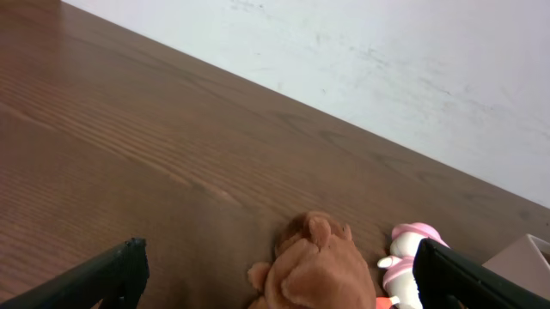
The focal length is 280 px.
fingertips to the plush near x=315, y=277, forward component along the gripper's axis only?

Looks like 0.057 m.

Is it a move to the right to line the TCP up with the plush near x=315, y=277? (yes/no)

Yes.

